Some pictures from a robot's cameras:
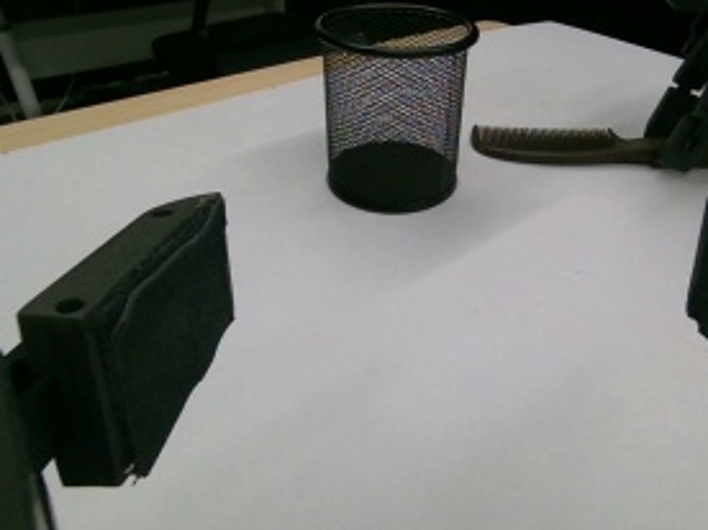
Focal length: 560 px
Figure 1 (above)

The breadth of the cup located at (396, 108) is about 2.9 inches.
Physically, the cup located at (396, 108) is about 5.0 inches in length.
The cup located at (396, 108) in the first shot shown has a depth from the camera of 11.5 inches.
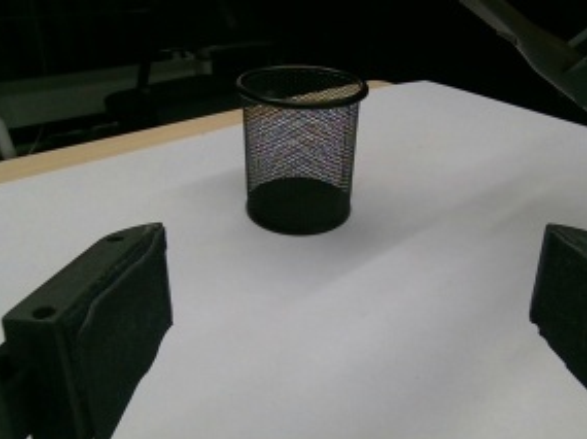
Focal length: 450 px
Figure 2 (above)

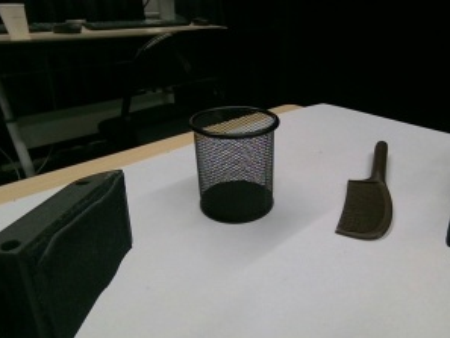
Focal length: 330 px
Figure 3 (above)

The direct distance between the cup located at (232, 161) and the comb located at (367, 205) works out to 6.3 inches.
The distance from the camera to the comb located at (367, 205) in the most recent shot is 14.3 inches.
